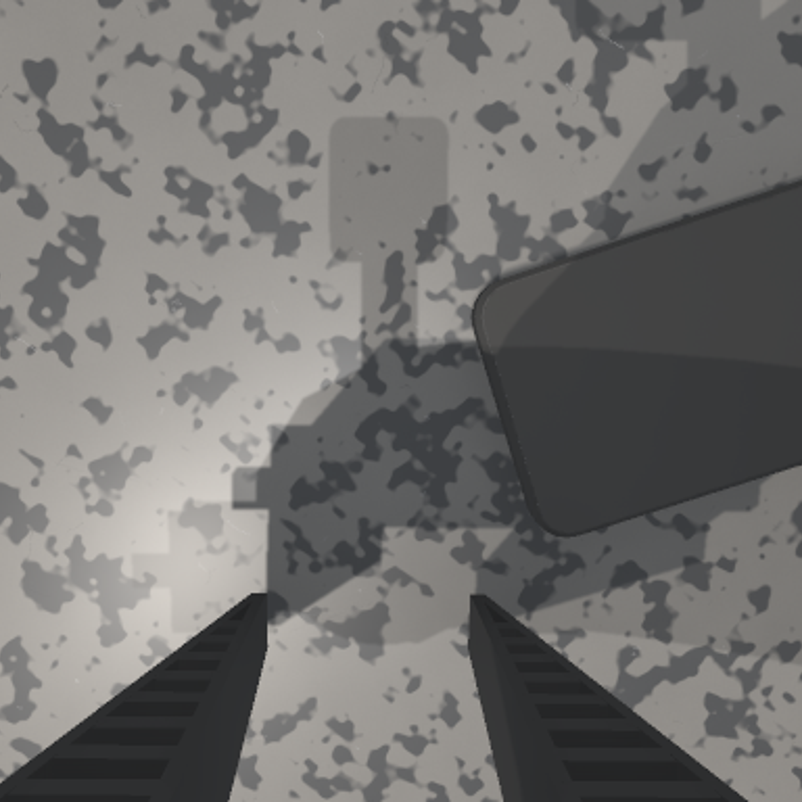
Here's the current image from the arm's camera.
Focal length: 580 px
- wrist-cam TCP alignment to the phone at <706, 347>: right by 9 cm and up by 7 cm
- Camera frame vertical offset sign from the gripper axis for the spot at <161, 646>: down
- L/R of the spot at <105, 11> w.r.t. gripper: left
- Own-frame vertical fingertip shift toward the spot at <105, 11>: up
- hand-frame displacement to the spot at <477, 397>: right by 3 cm, up by 6 cm and forward by 1 cm
